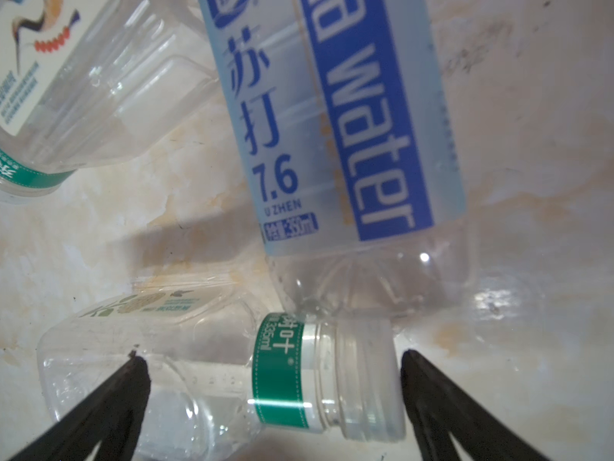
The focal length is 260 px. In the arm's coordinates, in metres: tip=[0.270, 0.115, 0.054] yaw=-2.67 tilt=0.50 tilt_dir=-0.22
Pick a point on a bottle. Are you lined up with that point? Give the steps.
Bottle: pixel (329, 71)
Going straight down, the gripper lands at: (270, 366)
Error right in the picture ≈ 0.021 m
Error up in the picture ≈ 0.086 m
Picture right, in the arm's axes = (cos(yaw), sin(yaw)) = (cos(-2.67), sin(-2.67)) = (-0.891, -0.454)
Picture up, in the arm's axes = (-sin(yaw), cos(yaw)) = (0.454, -0.891)
Move = error right × picture right + error up × picture up = 0.021 × (-0.891, -0.454) + 0.086 × (0.454, -0.891) = (0.020, -0.086) m
Goal = tip + move = (0.270, 0.115) + (0.020, -0.086) = (0.290, 0.029) m
Distance to move = √(0.020² + (-0.086)²) = 0.088 m
Lined up (within 0.02 m)? 0.088 ≥ 0.02, so no
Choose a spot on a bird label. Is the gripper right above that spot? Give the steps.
Bird label: pixel (29, 42)
Going straight down, the gripper lands at: (270, 366)
Error right in the picture ≈ -0.076 m
Error up in the picture ≈ 0.105 m
Picture right, in the arm's axes = (cos(yaw), sin(yaw)) = (cos(-2.67), sin(-2.67)) = (-0.891, -0.454)
Picture up, in the arm's axes = (-sin(yaw), cos(yaw)) = (0.454, -0.891)
Move = error right × picture right + error up × picture up = -0.076 × (-0.891, -0.454) + 0.105 × (0.454, -0.891) = (0.115, -0.059) m
Goal = tip + move = (0.270, 0.115) + (0.115, -0.059) = (0.385, 0.056) m
Distance to move = √(0.115² + (-0.059)²) = 0.129 m
Lined up (within 0.02 m)? 0.129 ≥ 0.02, so no
